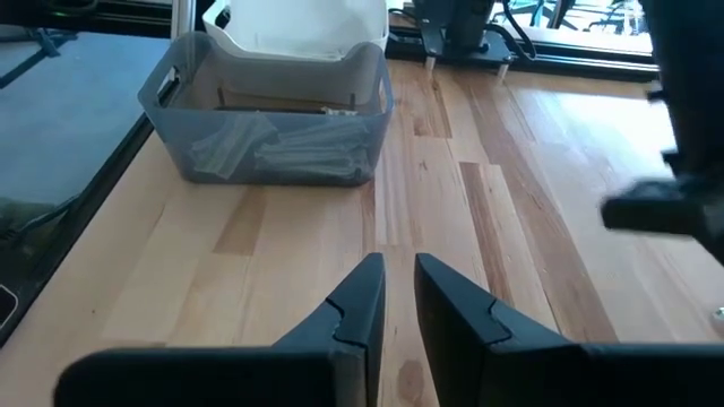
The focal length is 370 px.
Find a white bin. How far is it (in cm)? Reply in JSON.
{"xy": [277, 28], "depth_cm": 48.6}
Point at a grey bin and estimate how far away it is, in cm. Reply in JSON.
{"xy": [265, 120], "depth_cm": 28.4}
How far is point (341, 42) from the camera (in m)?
0.46
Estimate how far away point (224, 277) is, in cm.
26.4
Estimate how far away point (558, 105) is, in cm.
47.5
